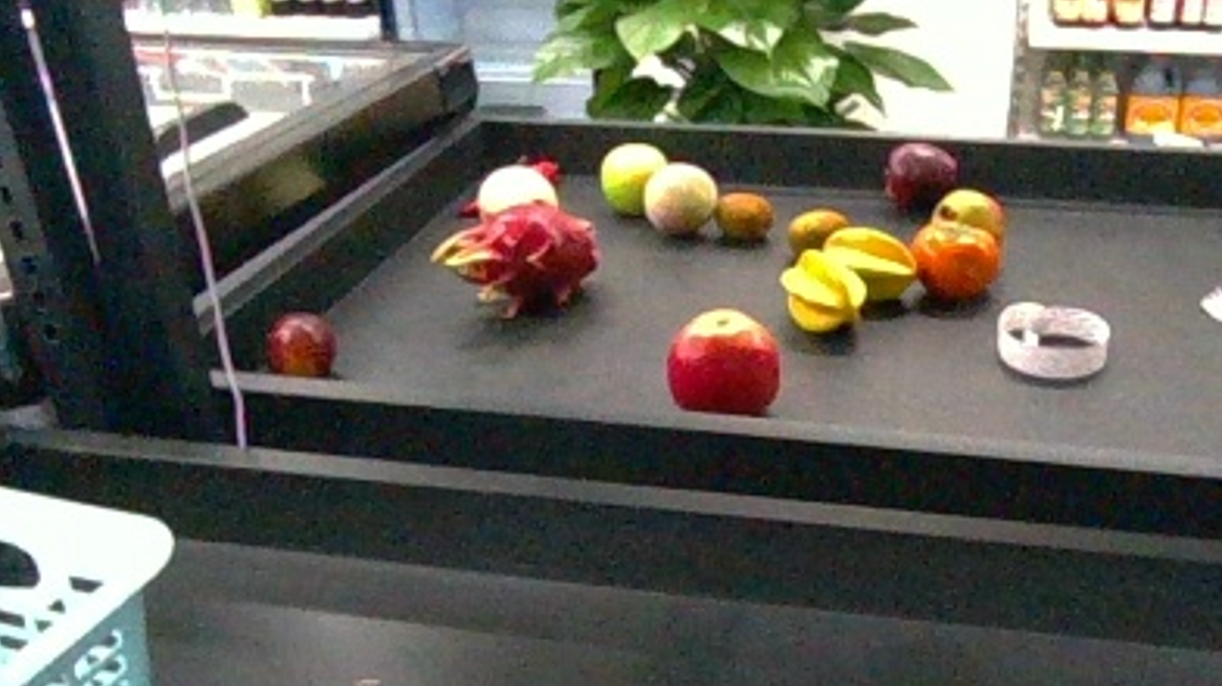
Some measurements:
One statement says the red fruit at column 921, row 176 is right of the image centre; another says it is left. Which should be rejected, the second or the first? The second.
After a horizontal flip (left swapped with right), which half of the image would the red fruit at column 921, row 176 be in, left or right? Left.
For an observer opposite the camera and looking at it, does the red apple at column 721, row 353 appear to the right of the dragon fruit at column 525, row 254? No.
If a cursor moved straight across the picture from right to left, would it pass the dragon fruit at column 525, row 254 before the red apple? No.
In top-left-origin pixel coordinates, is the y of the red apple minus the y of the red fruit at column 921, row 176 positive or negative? Positive.
